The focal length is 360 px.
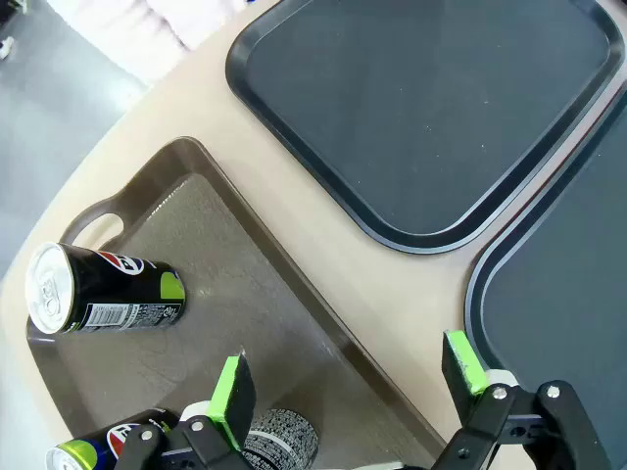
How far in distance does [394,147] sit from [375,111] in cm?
3.2

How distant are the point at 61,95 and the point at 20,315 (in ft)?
2.354

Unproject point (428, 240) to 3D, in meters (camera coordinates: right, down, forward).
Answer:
(0.086, -0.002, 0.239)

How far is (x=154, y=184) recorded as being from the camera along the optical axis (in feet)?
0.875

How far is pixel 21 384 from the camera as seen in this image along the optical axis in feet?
0.859

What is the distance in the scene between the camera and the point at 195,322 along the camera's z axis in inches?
9.63

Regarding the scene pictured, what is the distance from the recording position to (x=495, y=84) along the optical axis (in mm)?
249

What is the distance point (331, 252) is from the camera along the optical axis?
0.245m

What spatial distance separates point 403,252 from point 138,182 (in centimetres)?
21.2

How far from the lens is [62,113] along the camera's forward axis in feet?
2.329

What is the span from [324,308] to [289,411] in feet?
0.262

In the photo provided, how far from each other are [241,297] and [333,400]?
0.322 ft

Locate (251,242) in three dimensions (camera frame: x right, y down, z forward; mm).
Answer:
(-39, 0, 251)

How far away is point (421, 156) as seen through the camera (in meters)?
0.246

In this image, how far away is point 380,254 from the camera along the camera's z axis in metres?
0.242

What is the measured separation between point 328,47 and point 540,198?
208 millimetres

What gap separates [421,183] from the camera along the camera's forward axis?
0.244 m

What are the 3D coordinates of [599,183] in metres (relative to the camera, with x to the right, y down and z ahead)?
(0.256, -0.052, 0.231)
